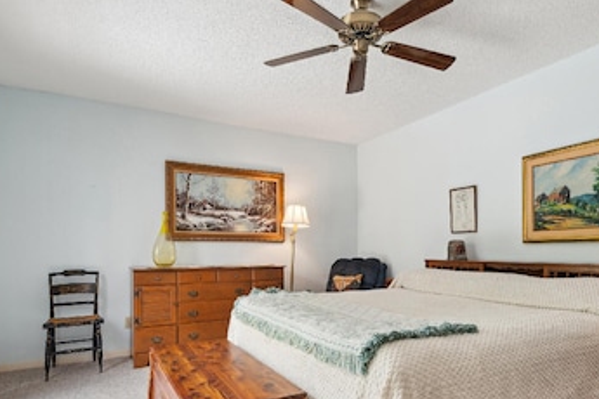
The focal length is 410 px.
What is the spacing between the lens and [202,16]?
276cm

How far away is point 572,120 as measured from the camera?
3161mm

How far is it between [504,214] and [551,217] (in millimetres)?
443

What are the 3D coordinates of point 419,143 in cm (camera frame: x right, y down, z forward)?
(136, -60, 467)

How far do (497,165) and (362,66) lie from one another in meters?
1.86

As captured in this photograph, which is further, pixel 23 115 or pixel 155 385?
pixel 23 115

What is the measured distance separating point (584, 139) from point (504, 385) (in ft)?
7.73

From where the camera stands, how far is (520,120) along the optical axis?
11.7 ft

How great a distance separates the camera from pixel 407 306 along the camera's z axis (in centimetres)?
255

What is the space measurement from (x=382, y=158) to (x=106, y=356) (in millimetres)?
3816

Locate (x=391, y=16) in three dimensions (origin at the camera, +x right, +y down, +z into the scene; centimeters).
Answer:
(49, -93, 225)

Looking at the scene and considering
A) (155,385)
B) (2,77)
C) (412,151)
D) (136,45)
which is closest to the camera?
(155,385)

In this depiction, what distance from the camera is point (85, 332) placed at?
13.0ft

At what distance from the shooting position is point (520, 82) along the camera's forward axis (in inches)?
142

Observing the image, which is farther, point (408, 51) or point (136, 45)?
point (136, 45)

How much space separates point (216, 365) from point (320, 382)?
2.10 feet

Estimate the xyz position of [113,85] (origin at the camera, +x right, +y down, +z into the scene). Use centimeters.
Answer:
(-164, -98, 390)

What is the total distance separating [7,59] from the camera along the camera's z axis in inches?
136

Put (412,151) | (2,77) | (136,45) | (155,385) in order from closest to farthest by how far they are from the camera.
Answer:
(155,385) → (136,45) → (2,77) → (412,151)

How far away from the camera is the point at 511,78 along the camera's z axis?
3.63 m

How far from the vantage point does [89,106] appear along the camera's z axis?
427 cm

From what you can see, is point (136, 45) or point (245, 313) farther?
point (136, 45)

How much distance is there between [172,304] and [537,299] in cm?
312
